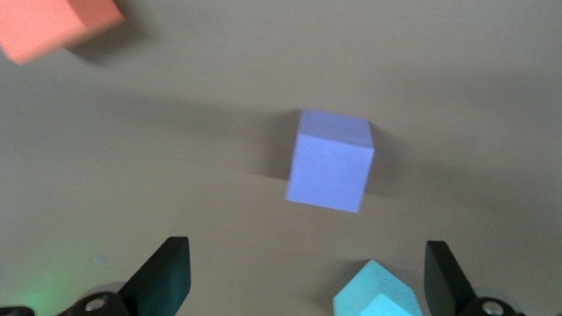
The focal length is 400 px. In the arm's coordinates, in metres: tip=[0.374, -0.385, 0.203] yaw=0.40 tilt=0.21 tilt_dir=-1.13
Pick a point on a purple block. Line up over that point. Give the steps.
Purple block: pixel (330, 159)
Going straight down, the gripper lands at: (317, 130)
Gap right in the image ≈ 0.009 m
Gap up in the image ≈ -0.021 m
Image right, in the arm's axes = (cos(yaw), sin(yaw)) = (cos(0.40), sin(0.40)) = (0.921, 0.389)
Image up, in the arm's axes = (-sin(yaw), cos(yaw)) = (-0.389, 0.921)
Move = gap right × image right + gap up × image up = 0.009 × (0.921, 0.389) + (-0.021) × (-0.389, 0.921) = (0.016, -0.016) m
New position = tip + move = (0.374, -0.385) + (0.016, -0.016) = (0.390, -0.401) m
Distance to move = √(0.016² + (-0.016)²) = 0.023 m
Lined up already (within 0.02 m)? 0.023 ≥ 0.02, so no
